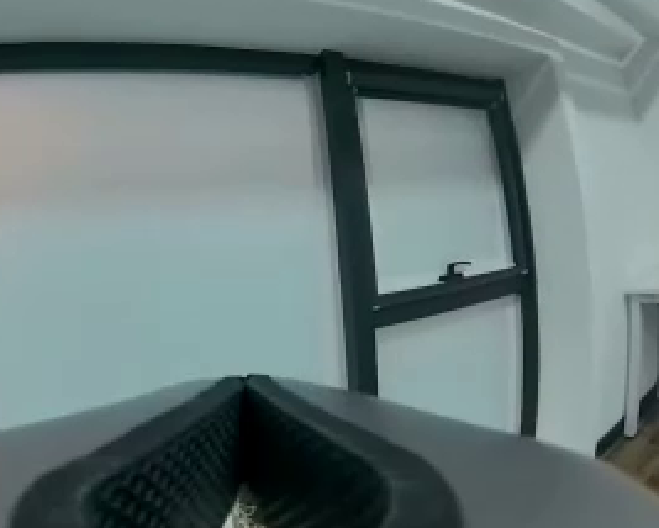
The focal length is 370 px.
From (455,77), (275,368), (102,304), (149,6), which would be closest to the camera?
(149,6)

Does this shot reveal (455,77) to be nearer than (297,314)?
No

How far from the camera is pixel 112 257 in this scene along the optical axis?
0.995 meters

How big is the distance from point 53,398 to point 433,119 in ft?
5.744

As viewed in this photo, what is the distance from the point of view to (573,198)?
1.544 m

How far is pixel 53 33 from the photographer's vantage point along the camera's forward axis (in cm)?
78.9

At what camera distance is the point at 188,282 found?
1.104 m

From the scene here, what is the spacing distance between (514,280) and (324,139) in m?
1.109

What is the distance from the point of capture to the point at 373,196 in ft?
4.592

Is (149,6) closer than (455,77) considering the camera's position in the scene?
Yes

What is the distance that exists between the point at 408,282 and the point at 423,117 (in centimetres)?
68.5

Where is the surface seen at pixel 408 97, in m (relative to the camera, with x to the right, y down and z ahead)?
(0.342, -0.666, 1.447)

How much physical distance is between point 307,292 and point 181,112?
73.9cm

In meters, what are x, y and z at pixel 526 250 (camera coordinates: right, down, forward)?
(0.932, -0.045, 1.739)

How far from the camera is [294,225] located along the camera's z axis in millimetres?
1258

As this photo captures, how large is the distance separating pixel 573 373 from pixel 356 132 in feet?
4.848

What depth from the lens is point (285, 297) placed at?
1.249m

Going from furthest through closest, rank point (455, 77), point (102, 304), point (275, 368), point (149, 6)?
point (455, 77)
point (275, 368)
point (102, 304)
point (149, 6)

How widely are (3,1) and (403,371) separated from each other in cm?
181.7

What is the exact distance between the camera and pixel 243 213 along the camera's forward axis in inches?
46.33

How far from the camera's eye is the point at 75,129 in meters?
0.922

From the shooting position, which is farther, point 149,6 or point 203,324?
point 203,324

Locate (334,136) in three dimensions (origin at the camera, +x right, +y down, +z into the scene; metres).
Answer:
(0.027, -0.437, 1.256)
